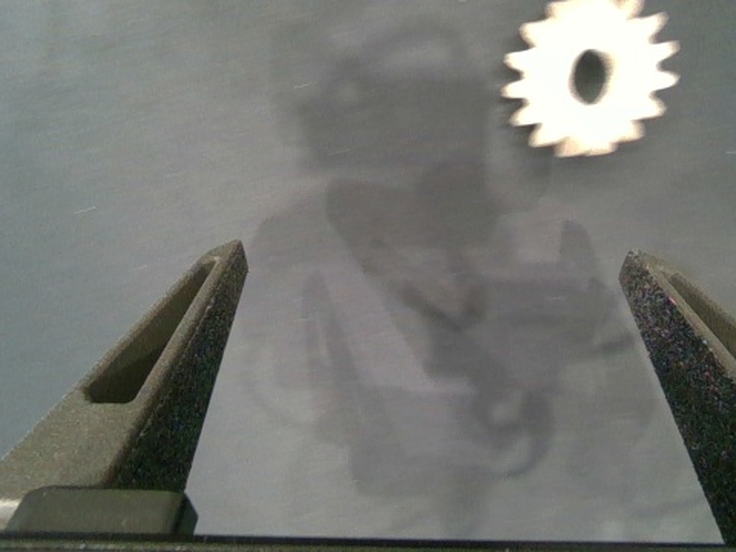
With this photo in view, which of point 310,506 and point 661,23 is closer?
point 661,23

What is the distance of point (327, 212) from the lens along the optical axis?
0.561 feet

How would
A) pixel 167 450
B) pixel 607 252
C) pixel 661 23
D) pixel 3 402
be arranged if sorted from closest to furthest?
pixel 167 450 < pixel 661 23 < pixel 607 252 < pixel 3 402

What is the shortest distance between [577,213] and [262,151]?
0.358 ft

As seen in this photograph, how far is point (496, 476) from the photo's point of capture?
0.678ft

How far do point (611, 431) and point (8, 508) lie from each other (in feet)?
0.658

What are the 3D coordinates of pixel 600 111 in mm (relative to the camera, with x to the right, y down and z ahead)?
(66, -47, 138)

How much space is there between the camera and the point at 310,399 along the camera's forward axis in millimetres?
196

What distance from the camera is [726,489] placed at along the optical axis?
81mm

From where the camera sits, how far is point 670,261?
17.5 centimetres

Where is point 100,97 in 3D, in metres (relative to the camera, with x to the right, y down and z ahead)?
(-0.084, -0.056, 0.160)

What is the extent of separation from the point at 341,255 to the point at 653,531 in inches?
7.39

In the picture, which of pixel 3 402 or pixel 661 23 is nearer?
pixel 661 23

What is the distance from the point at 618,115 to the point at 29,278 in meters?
0.201

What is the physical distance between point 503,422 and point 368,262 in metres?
0.086

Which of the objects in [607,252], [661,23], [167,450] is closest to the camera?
[167,450]

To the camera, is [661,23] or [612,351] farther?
[612,351]

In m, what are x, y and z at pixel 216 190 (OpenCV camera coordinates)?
(-0.050, -0.029, 0.169)

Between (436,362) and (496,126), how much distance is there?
0.290ft

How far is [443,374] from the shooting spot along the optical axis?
0.628 ft

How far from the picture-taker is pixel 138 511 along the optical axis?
6.2cm

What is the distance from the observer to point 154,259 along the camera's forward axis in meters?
0.177

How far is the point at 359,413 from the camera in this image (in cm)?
19.8
